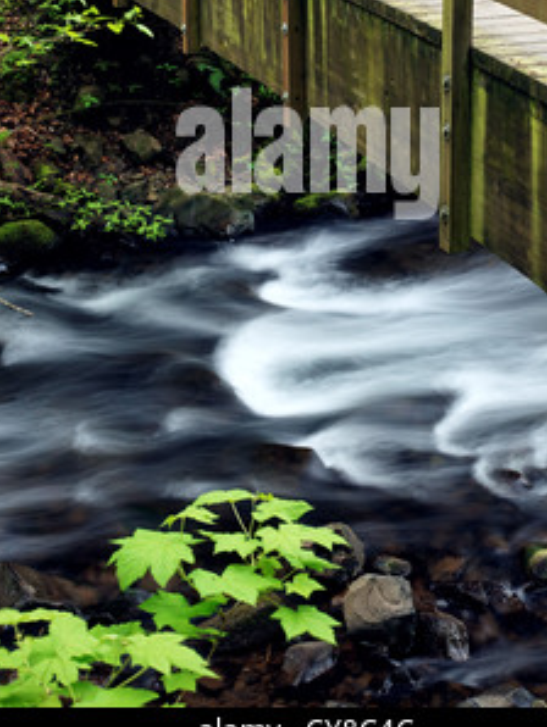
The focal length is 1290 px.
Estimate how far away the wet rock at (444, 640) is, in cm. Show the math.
Opposite edges: (421, 637), (469, 637)
True size ≈ 20.4 cm
Apparent size = 469 - 421 = 48 px
Depth = focal length * true size / apparent size = 1290 * 20.4 / 48 = 548.2 cm
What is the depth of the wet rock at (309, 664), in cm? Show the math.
Opposite edges: (282, 663), (335, 663)
True size ≈ 22.3 cm
Apparent size = 335 - 282 = 53 px
Depth = focal length * true size / apparent size = 1290 * 22.3 / 53 = 542.8 cm
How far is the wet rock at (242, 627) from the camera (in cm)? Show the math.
Opposite edges: (214, 649), (282, 633)
True size ≈ 30.0 cm
Apparent size = sqrt((282 - 214)^2 + (649 - 633)^2) = 70 px
Depth = focal length * true size / apparent size = 1290 * 30.0 / 70 = 552.9 cm
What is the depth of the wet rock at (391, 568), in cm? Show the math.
Opposite edges: (374, 563), (412, 569)
True size ≈ 18.2 cm
Apparent size = sqrt((412 - 374)^2 + (569 - 563)^2) = 38 px
Depth = focal length * true size / apparent size = 1290 * 18.2 / 38 = 617.8 cm
